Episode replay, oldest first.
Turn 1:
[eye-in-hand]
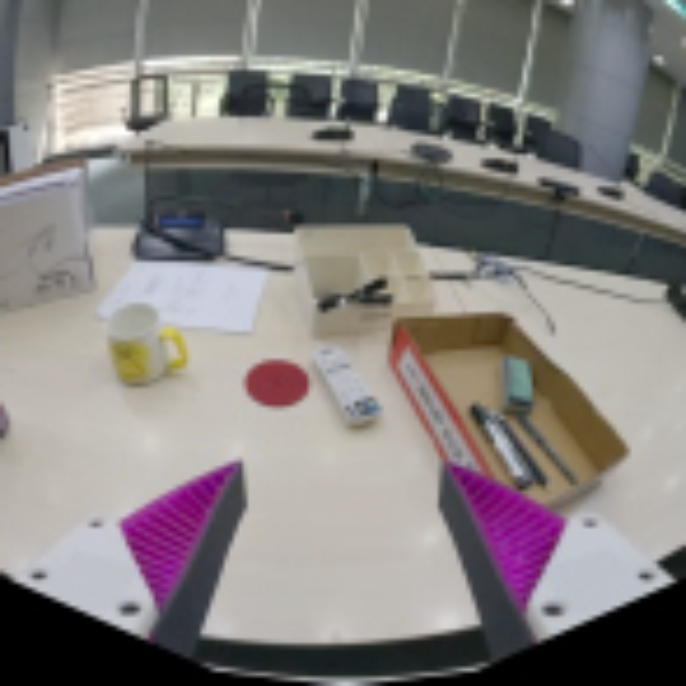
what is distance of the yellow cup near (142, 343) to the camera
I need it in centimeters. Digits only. 48.6
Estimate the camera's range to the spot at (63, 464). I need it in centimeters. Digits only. 39.9
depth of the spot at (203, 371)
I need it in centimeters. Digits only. 56.9
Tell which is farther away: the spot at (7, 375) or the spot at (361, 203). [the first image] spot at (361, 203)
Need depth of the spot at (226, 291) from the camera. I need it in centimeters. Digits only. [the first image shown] 72.5
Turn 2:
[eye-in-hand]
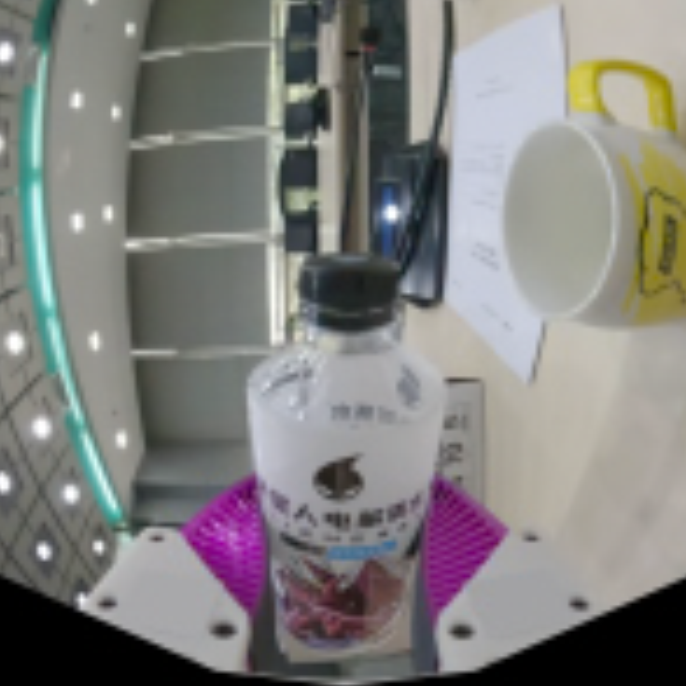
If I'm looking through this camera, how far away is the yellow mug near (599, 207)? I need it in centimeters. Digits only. 13.2
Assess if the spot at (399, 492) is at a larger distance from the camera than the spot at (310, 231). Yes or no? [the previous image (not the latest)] No
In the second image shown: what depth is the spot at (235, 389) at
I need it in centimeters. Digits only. 523.4
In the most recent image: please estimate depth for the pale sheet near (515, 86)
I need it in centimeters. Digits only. 26.0
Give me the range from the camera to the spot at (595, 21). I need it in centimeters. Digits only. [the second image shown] 14.9
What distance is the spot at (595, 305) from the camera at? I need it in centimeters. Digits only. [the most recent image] 12.0
